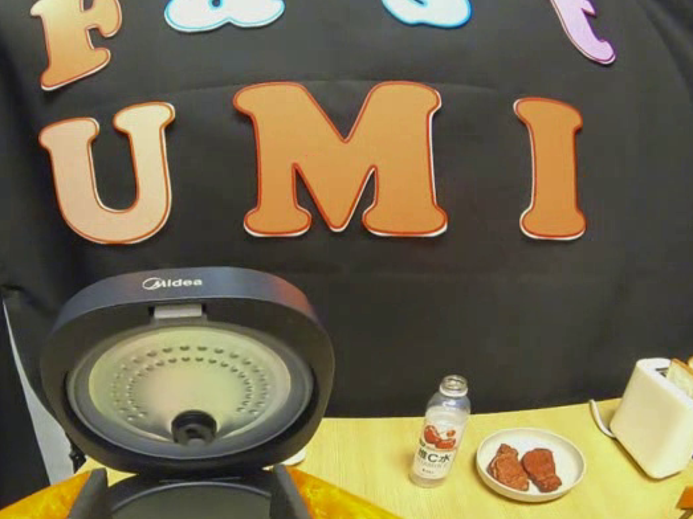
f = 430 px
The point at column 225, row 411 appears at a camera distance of 33.8 centimeters.
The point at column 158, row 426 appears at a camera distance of 32.7 centimeters.
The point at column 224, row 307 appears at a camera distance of 25.3 centimeters.
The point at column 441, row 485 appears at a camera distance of 56.9 centimeters.
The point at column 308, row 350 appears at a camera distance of 29.4 centimeters.
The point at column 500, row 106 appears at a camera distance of 69.3 centimeters.
